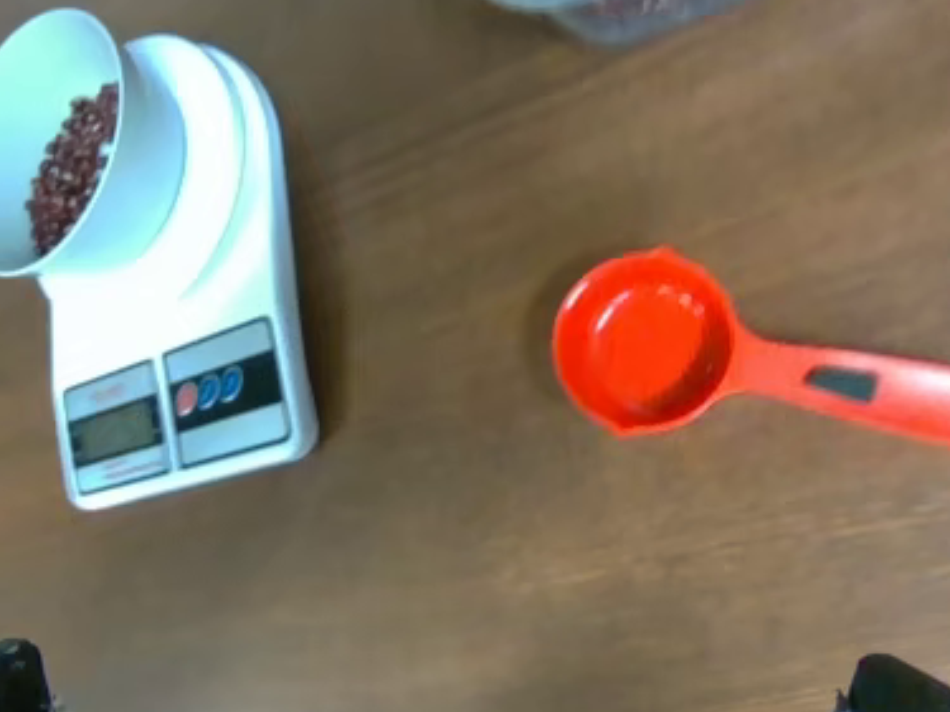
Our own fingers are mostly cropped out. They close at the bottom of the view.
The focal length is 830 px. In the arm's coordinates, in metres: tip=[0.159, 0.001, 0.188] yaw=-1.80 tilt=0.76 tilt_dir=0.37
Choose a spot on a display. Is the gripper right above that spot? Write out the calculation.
Display: at (115, 432)
Spot straight below the gripper: (745, 594)
Gap right in the image ≈ -0.289 m
Gap up in the image ≈ 0.068 m
Image right, in the arm's axes = (cos(yaw), sin(yaw)) = (cos(-1.80), sin(-1.80)) = (-0.227, -0.974)
Image up, in the arm's axes = (-sin(yaw), cos(yaw)) = (0.974, -0.227)
Move = gap right × image right + gap up × image up = -0.289 × (-0.227, -0.974) + 0.068 × (0.974, -0.227) = (0.132, 0.266) m
New position = tip + move = (0.159, 0.001) + (0.132, 0.266) = (0.291, 0.267) m
Distance to move = √(0.132² + 0.266²) = 0.297 m
Lined up (within 0.02 m)? 0.297 ≥ 0.02, so no
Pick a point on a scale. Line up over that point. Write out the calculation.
Scale: at (176, 335)
Spot straight below the gripper: (745, 594)
Gap right in the image ≈ -0.244 m
Gap up in the image ≈ 0.110 m
Image right, in the arm's axes = (cos(yaw), sin(yaw)) = (cos(-1.80), sin(-1.80)) = (-0.227, -0.974)
Image up, in the arm's axes = (-sin(yaw), cos(yaw)) = (0.974, -0.227)
Move = gap right × image right + gap up × image up = -0.244 × (-0.227, -0.974) + 0.110 × (0.974, -0.227) = (0.163, 0.213) m
New position = tip + move = (0.159, 0.001) + (0.163, 0.213) = (0.322, 0.214) m
Distance to move = √(0.163² + 0.213²) = 0.268 m
Lined up before the move (within 0.02 m)? 0.268 ≥ 0.02, so no
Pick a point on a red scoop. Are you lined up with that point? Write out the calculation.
Red scoop: at (654, 350)
Spot straight below the gripper: (745, 594)
Gap right in the image ≈ -0.023 m
Gap up in the image ≈ 0.082 m
Image right, in the arm's axes = (cos(yaw), sin(yaw)) = (cos(-1.80), sin(-1.80)) = (-0.227, -0.974)
Image up, in the arm's axes = (-sin(yaw), cos(yaw)) = (0.974, -0.227)
Move = gap right × image right + gap up × image up = -0.023 × (-0.227, -0.974) + 0.082 × (0.974, -0.227) = (0.085, 0.004) m
New position = tip + move = (0.159, 0.001) + (0.085, 0.004) = (0.244, 0.005) m
Distance to move = √(0.085² + 0.004²) = 0.085 m
Lined up (within 0.02 m)? 0.085 ≥ 0.02, so no
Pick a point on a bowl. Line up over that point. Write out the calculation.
Bowl: at (59, 59)
Spot straight below the gripper: (745, 594)
Gap right in the image ≈ -0.283 m
Gap up in the image ≈ 0.238 m
Image right, in the arm's axes = (cos(yaw), sin(yaw)) = (cos(-1.80), sin(-1.80)) = (-0.227, -0.974)
Image up, in the arm's axes = (-sin(yaw), cos(yaw)) = (0.974, -0.227)
Move = gap right × image right + gap up × image up = -0.283 × (-0.227, -0.974) + 0.238 × (0.974, -0.227) = (0.296, 0.222) m
New position = tip + move = (0.159, 0.001) + (0.296, 0.222) = (0.455, 0.223) m
Distance to move = √(0.296² + 0.222²) = 0.370 m
Lined up before the move (within 0.02 m)? 0.370 ≥ 0.02, so no
